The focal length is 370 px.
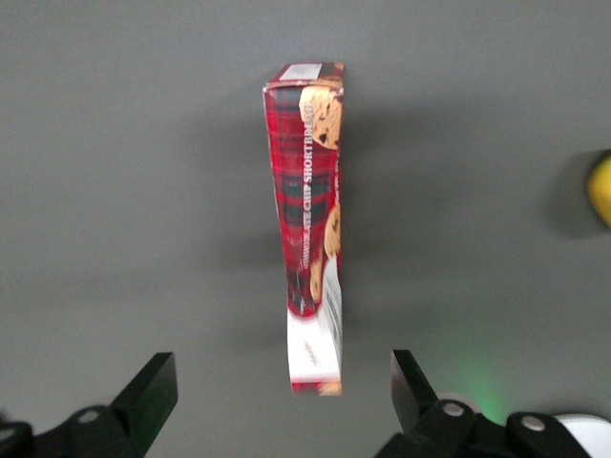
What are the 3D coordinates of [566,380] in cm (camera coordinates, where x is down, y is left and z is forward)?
(17.1, -30.2, 43.0)

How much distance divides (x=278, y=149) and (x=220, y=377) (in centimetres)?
31.9

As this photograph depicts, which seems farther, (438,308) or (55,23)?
(438,308)

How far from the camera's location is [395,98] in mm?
279

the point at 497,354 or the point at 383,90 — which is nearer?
the point at 383,90

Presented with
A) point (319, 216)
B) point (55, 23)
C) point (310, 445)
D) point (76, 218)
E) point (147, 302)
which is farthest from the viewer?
point (310, 445)

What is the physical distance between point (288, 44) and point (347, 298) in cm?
23.5

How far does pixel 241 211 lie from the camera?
0.326 meters

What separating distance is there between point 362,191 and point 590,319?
0.949ft

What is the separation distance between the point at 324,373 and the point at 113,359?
260 mm

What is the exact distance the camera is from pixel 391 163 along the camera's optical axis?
0.305 meters

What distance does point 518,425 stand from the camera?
9.5 cm

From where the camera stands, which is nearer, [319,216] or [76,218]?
[319,216]

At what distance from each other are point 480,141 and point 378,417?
35.4 centimetres

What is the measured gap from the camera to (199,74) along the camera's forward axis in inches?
10.69

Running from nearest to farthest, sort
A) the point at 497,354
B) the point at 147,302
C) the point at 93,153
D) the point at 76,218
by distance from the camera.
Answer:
the point at 93,153 < the point at 76,218 < the point at 147,302 < the point at 497,354

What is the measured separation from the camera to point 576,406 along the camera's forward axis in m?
0.451

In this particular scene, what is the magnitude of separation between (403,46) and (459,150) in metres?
0.093

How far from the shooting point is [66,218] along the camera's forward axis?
0.333 m

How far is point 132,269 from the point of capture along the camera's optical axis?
35.9 centimetres

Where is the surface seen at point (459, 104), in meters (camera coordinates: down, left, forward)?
(-0.099, -0.116, 0.281)

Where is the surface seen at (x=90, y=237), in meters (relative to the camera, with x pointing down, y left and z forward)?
(0.003, 0.202, 0.341)

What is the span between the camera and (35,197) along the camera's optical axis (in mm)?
322
